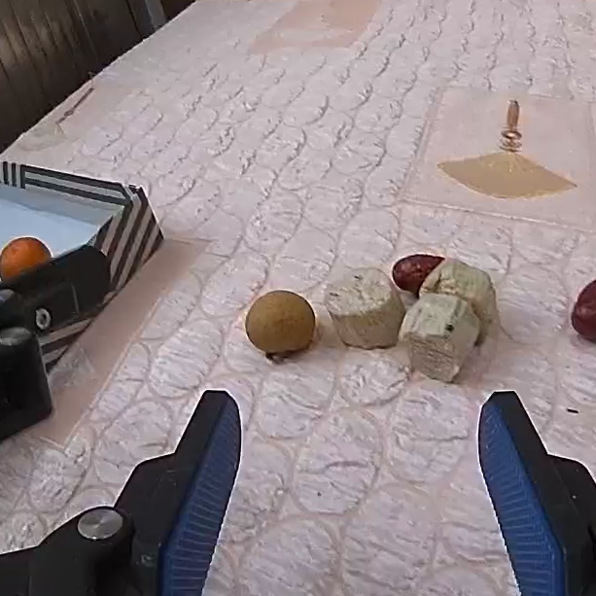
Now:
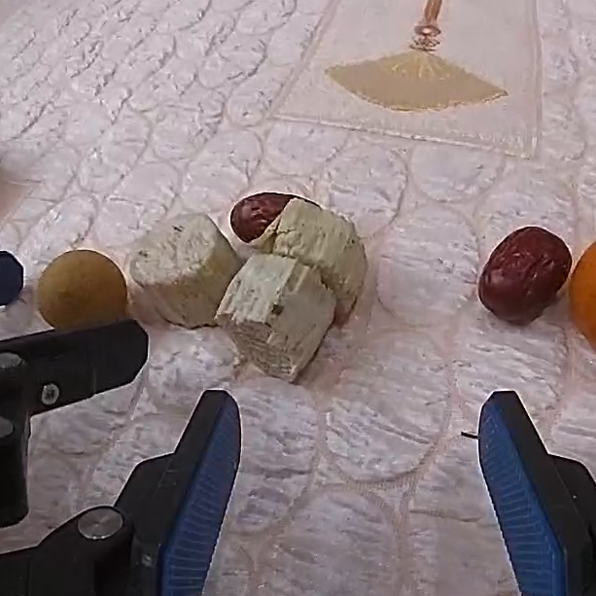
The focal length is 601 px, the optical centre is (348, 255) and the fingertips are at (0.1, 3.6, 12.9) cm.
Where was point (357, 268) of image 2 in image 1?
[492, 305]
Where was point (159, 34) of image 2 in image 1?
[288, 126]
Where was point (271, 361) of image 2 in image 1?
[438, 366]
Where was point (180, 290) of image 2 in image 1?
[366, 319]
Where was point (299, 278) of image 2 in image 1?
[461, 308]
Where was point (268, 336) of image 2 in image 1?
[444, 346]
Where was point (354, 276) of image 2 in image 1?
[491, 310]
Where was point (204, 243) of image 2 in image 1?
[382, 288]
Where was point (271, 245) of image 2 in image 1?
[437, 287]
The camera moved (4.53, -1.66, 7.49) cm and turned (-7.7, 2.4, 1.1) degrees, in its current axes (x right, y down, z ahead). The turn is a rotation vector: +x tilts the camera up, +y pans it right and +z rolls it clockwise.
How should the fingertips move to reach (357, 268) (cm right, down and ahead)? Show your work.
Same point in image 1: (492, 305)
Lens distortion: small
Without the rotation = (492, 305) rotated by (7.7, -2.4, -1.1) degrees = (466, 221)
Parallax in x = 466 − 357 = 109 px
Pixels from centre = 466 − 348 = 118 px
Depth = (focal length × move right − pixels from centre × move ahead) ÷ parallax = (601 × 4.53 − 118 × 7.49) ÷ 109 = (2722.53 − 883.82) ÷ 109 = 1838.71 ÷ 109 = 16.9 cm
Right of the camera = (x − centre x) × depth ÷ focal length = (357 − 348) × 16.9 ÷ 601 = 0.3 cm
Down from the camera = (y − centre y) × depth ÷ focal length = (268 − 255) × 16.9 ÷ 601 = 0.4 cm
From the fingertips = (right, down, depth) − fingertips = (0.3, 0.4, 16.9) − (0.1, 3.6, 12.9) = (0.2, -3.2, 4.0) cm
Between the fingers? no
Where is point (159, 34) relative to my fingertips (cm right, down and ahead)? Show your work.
Same point in image 1: (288, 126)
Lens distortion: too large to triangulate
Estimated depth ≈ 30.5 cm
Right of the camera ≈ -10.5 cm
Down from the camera ≈ -12.3 cm
From the fingertips = (right, down, depth) − fingertips = (-10.5, -12.3, 30.5) − (0.1, 3.6, 12.9) = (-10.6, -15.9, 17.6) cm
Between the fingers? no
